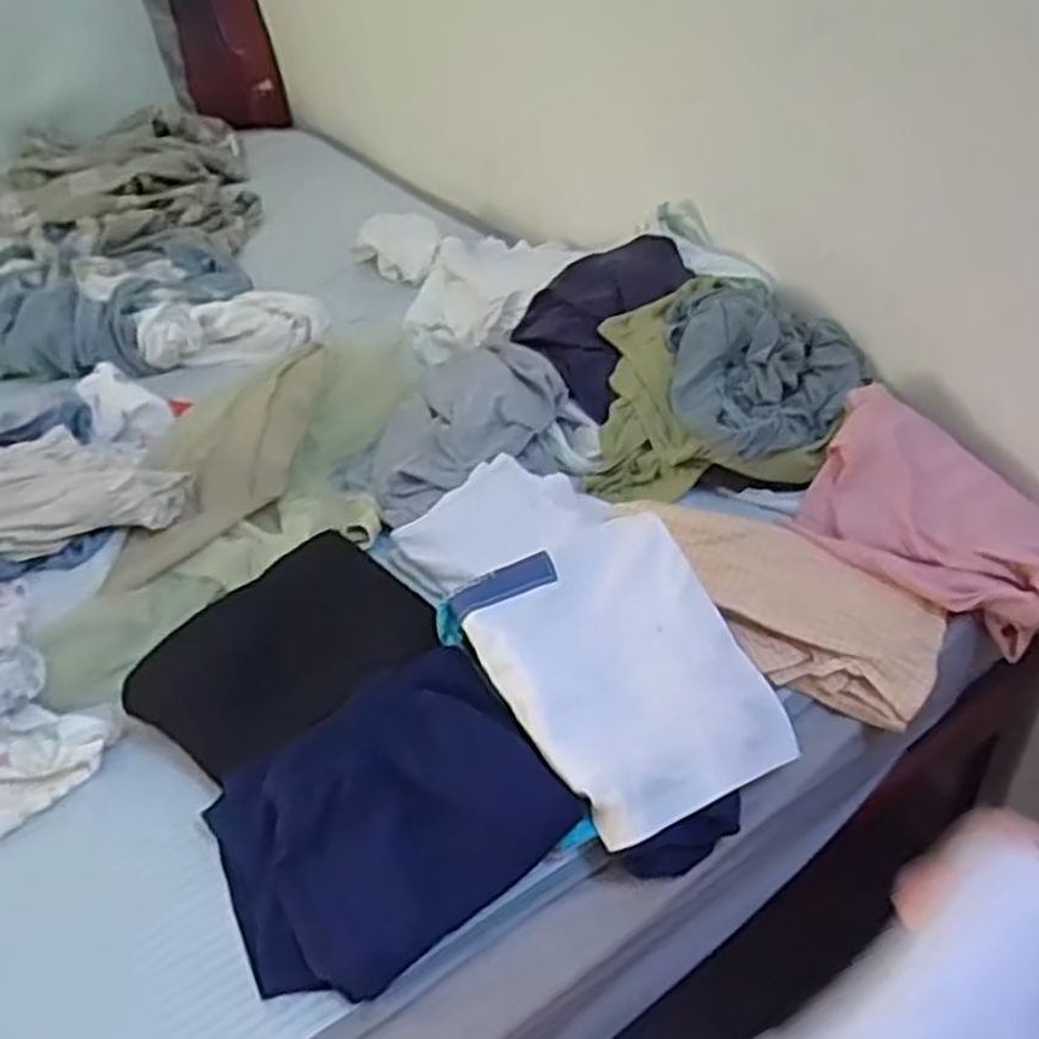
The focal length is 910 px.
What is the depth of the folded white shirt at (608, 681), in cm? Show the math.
Opposite edges: (541, 552), (709, 805)
Actual size ≈ 22.7 cm
Size in pixels = √((709 - 541)² + (805 - 552)²) = 304 px
Distance from the camera = focal length · actual size / size in pixels = 910 · 22.7 / 304 = 68.0 cm
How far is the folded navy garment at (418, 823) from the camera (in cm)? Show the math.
Opposite edges: (243, 942), (518, 723)
Actual size ≈ 24.4 cm
Size in pixels = √((518 - 243)² + (942 - 723)²) = 352 px
Distance from the camera = focal length · actual size / size in pixels = 910 · 24.4 / 352 = 63.1 cm
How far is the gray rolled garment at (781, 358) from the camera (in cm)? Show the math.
Opposite edges: (672, 370), (869, 370)
Actual size ≈ 21.4 cm
Size in pixels = 869 - 672 = 197 px
Distance from the camera = focal length · actual size / size in pixels = 910 · 21.4 / 197 = 98.9 cm
